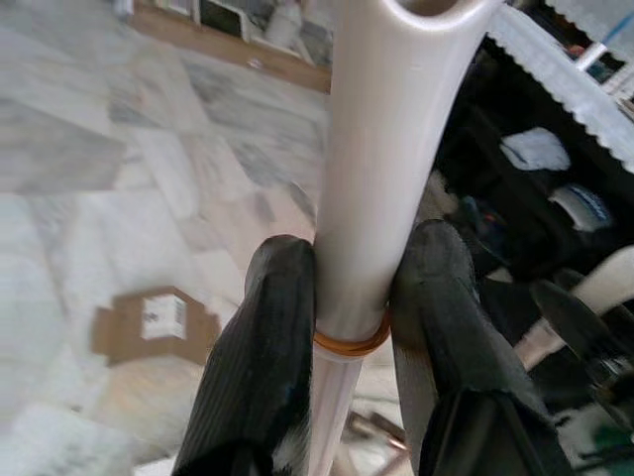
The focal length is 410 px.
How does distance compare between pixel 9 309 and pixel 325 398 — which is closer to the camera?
pixel 325 398

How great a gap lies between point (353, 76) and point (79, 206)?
1045mm

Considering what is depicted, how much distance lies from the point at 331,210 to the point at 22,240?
98.7 cm

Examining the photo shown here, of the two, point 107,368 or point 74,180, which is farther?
point 74,180

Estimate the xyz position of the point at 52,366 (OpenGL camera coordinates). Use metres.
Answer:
(-0.496, -0.236, -0.741)

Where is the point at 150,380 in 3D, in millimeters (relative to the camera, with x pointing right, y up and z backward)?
(-339, -282, -799)

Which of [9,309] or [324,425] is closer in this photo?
[324,425]

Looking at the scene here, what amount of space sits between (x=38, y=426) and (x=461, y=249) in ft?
2.697

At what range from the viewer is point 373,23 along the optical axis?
0.058 metres

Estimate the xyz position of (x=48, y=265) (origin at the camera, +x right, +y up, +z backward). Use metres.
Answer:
(-0.569, -0.056, -0.838)

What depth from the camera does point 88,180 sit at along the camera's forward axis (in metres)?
0.992

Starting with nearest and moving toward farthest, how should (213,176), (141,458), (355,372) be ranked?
(355,372) < (141,458) < (213,176)

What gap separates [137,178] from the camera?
3.521ft

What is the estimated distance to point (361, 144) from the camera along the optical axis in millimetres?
70

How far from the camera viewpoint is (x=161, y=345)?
31.27 inches

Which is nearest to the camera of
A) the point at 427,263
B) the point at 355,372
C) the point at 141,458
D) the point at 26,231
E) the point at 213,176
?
the point at 427,263

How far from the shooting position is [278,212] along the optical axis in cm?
127.7

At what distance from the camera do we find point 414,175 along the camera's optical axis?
0.239ft

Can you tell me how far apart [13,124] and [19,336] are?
21.66 inches

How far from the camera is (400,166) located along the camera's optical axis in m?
0.071

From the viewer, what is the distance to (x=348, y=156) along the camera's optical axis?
0.072 metres

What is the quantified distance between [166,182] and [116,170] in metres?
0.128
